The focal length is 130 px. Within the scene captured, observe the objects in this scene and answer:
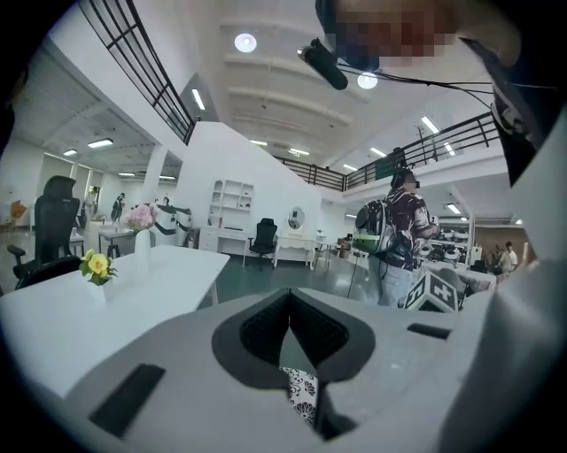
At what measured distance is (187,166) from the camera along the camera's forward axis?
2.75 metres

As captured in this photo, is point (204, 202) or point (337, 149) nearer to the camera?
point (204, 202)

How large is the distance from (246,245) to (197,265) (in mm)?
2392

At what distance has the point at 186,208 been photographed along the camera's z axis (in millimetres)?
2728

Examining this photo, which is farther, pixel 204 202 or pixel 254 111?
pixel 254 111

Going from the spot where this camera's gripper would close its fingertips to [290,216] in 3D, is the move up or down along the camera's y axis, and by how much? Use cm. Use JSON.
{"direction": "up", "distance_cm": 28.4}

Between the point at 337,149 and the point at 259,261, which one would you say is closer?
the point at 259,261

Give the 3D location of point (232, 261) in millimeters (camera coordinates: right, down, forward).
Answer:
(-1219, 834, 2879)

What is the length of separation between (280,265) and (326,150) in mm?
7115

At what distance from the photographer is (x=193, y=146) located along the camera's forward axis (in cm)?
277.0

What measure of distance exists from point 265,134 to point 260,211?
5.48 m

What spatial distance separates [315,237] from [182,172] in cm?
391.6

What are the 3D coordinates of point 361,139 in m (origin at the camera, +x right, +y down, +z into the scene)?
(3.118, -3.535, 4.496)

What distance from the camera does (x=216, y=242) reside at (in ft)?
8.34

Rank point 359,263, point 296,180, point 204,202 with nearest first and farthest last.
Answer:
point 204,202, point 296,180, point 359,263

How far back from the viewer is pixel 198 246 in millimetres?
2529

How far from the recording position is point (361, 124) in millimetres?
4314

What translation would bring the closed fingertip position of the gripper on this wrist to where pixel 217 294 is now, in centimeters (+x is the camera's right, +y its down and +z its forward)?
(-90.5, 85.6, 141.8)

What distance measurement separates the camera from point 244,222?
3110 millimetres

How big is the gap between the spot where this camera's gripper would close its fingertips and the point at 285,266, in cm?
319.3

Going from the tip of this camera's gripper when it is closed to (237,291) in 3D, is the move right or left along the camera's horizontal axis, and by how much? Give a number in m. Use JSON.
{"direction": "left", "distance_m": 0.681}

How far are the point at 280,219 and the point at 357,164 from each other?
6.71 metres

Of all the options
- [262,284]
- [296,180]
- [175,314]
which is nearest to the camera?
[175,314]

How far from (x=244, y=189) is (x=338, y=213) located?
4910mm

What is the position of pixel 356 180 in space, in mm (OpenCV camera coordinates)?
(2812, -1801, 4811)

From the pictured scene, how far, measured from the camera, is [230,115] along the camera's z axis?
4.79 meters

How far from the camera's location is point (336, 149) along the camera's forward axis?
6168 millimetres
